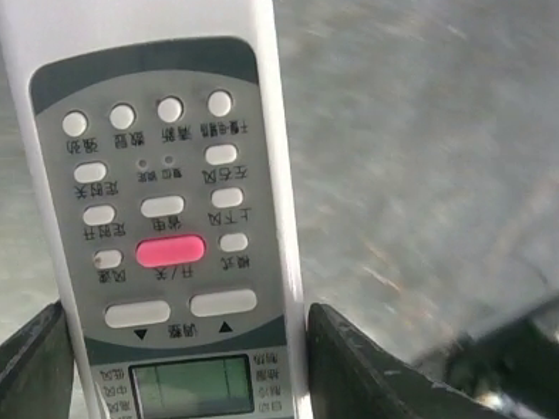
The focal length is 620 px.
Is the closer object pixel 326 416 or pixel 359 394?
pixel 359 394

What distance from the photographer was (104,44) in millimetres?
112

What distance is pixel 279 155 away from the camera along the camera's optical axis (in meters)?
0.125

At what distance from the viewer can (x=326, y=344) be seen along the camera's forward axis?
0.392 ft

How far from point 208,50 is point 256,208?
0.033 meters

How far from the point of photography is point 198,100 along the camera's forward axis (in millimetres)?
119

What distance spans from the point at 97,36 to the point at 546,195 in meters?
0.437

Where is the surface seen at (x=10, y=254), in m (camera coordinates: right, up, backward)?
(-0.087, -0.015, -0.189)

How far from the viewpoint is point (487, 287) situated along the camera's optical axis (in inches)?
18.86

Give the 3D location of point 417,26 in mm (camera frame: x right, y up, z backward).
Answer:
(61, 83, -291)

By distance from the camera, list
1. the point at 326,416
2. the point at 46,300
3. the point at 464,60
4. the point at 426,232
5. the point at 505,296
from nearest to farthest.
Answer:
1. the point at 326,416
2. the point at 46,300
3. the point at 464,60
4. the point at 426,232
5. the point at 505,296

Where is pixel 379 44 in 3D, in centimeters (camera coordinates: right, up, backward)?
(4.2, 7.1, -27.7)

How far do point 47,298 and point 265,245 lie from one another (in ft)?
0.368

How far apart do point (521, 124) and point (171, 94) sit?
335 mm

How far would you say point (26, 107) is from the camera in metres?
0.113

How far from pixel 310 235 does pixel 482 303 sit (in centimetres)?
24.1

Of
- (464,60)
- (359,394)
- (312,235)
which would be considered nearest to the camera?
(359,394)

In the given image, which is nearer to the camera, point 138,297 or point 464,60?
point 138,297

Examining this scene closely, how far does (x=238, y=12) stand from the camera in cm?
11.6

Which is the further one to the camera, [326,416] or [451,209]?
[451,209]

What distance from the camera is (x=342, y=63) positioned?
0.265 metres

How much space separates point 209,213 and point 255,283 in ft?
0.059

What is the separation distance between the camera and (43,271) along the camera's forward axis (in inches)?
7.89
